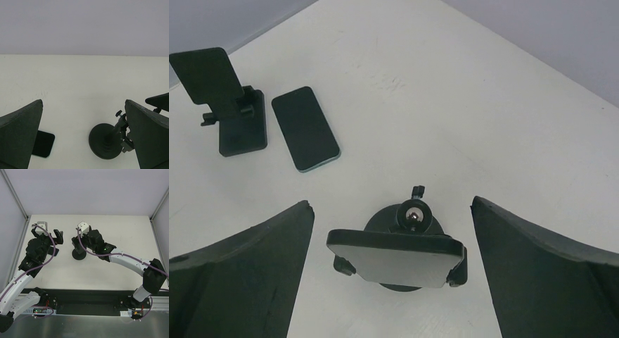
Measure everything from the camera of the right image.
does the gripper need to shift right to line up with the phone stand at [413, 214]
Yes
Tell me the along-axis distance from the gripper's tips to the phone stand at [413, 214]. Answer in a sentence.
Looking down the gripper's axis, the fingertips are behind the phone stand at [413, 214] by 1.0 in.
